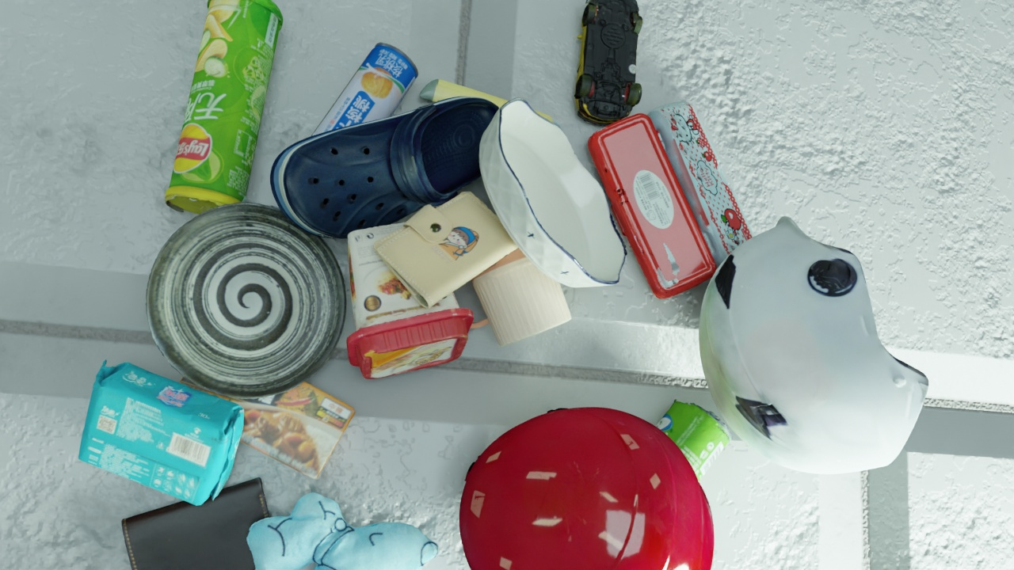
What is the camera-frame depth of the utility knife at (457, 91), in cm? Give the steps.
Opposite edges: (419, 94), (549, 116)
Actual span parallel to the image plane ~ 14.3 cm
Span in pixels = sqrt((549 - 419)**2 + (116 - 94)**2) = 132 px
Focal length ~ 730 px
Depth = focal length * actual span / span in pixels = 730 * 14.3 / 132 = 79.1 cm
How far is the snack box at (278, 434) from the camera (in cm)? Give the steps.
Opposite edges: (218, 395), (329, 457)
Actual span parallel to the image plane ~ 12.0 cm
Span in pixels = sqrt((329 - 218)**2 + (457 - 395)**2) = 127 px
Depth = focal length * actual span / span in pixels = 730 * 12.0 / 127 = 69.0 cm
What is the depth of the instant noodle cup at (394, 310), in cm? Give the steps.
Opposite edges: (401, 223), (401, 374)
Actual span parallel to the image plane ~ 14.4 cm
Span in pixels = 374 - 223 = 151 px
Depth = focal length * actual span / span in pixels = 730 * 14.4 / 151 = 69.6 cm
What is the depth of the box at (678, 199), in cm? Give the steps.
Opposite edges: (629, 116), (706, 280)
Actual span parallel to the image plane ~ 20.2 cm
Span in pixels = sqrt((706 - 629)**2 + (280 - 116)**2) = 181 px
Depth = focal length * actual span / span in pixels = 730 * 20.2 / 181 = 81.5 cm
